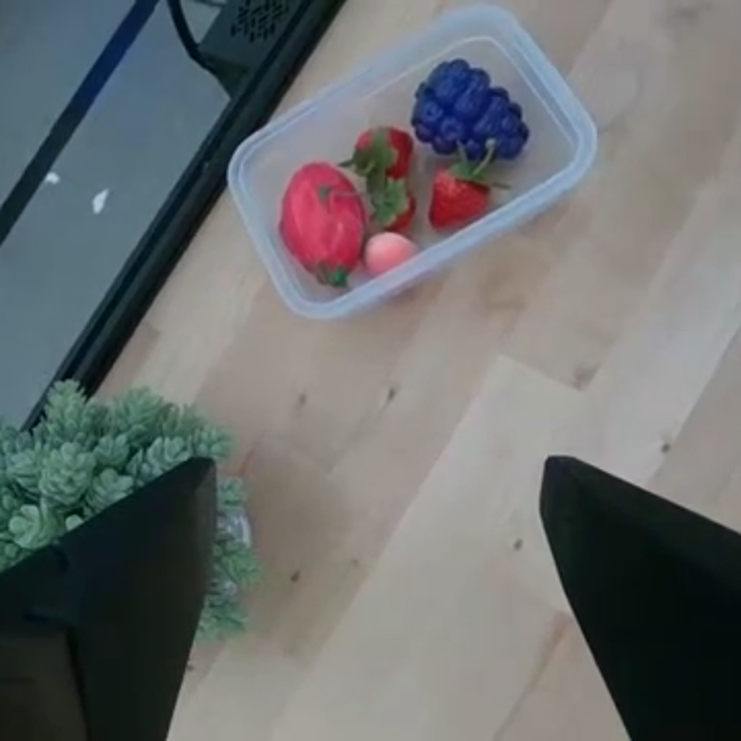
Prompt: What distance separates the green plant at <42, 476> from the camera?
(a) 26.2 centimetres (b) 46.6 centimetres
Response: (a)

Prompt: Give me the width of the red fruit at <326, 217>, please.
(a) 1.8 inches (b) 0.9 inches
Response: (a)

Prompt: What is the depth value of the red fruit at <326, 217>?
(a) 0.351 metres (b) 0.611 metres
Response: (a)

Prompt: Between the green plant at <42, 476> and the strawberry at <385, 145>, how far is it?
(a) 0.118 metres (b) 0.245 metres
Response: (b)

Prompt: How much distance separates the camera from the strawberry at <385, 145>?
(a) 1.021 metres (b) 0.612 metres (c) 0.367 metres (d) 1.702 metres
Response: (c)

